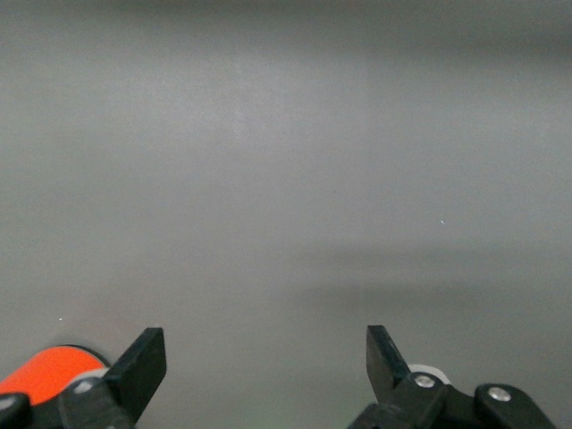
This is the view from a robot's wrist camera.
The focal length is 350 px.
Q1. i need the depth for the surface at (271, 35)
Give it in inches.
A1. 22

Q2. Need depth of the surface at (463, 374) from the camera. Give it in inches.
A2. 25

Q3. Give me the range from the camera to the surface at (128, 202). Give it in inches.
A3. 24

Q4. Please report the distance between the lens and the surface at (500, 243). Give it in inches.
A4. 23

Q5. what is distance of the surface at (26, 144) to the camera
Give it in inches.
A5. 23

